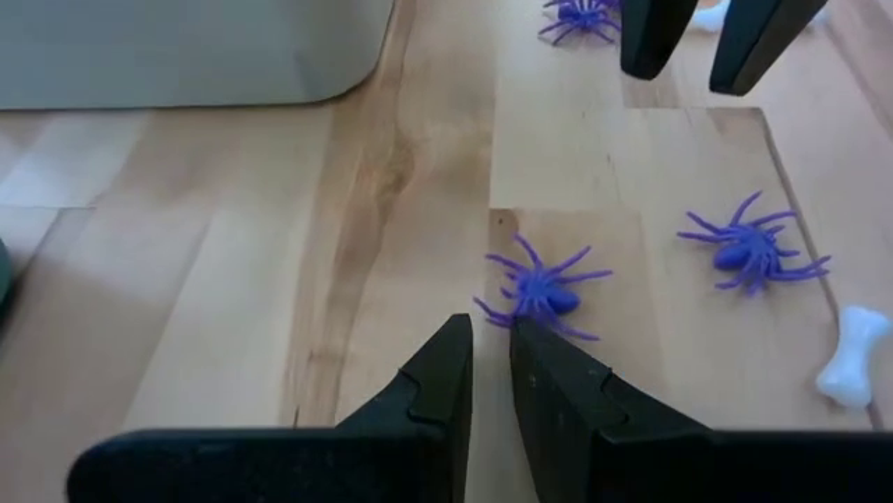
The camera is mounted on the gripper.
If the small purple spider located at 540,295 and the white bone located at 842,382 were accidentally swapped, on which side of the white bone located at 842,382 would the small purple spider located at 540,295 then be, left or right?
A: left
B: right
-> B
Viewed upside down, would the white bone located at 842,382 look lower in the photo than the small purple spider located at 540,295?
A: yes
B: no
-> B
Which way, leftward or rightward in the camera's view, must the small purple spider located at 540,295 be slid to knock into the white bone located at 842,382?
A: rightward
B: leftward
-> A
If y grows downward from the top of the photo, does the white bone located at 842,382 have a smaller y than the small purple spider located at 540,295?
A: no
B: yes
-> A
